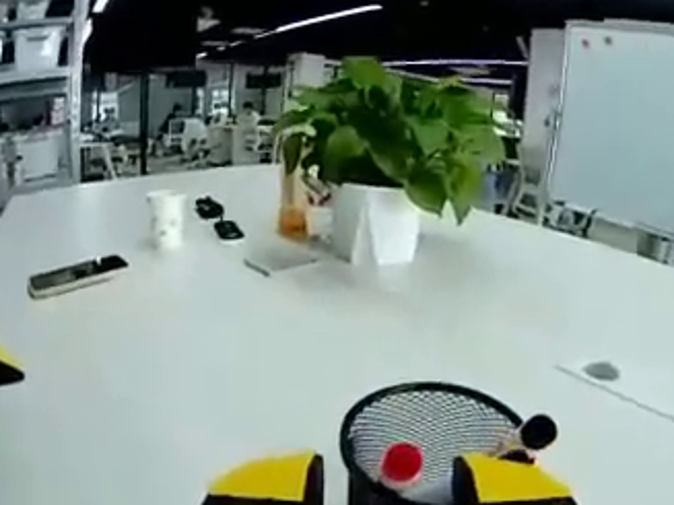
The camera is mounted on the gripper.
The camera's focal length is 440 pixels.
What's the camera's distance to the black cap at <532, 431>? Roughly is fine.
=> Close to 145 mm.
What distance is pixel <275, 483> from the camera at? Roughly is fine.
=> Looks like 84 mm.
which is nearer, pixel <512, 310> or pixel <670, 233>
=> pixel <512, 310>
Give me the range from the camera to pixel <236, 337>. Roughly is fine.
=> Around 458 mm.
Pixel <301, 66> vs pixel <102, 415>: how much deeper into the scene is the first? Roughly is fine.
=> My estimate is 4816 mm.
